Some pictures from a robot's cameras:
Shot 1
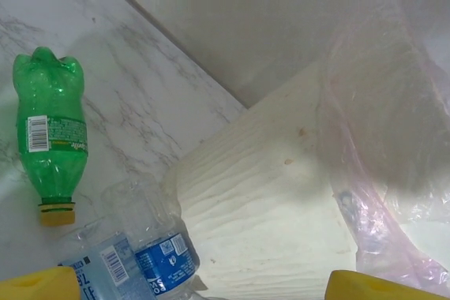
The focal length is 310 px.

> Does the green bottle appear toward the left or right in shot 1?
Left.
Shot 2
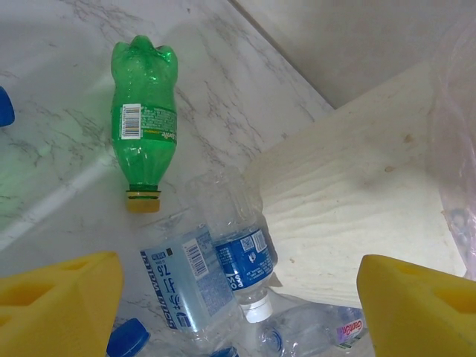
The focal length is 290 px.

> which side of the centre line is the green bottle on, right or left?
Left.
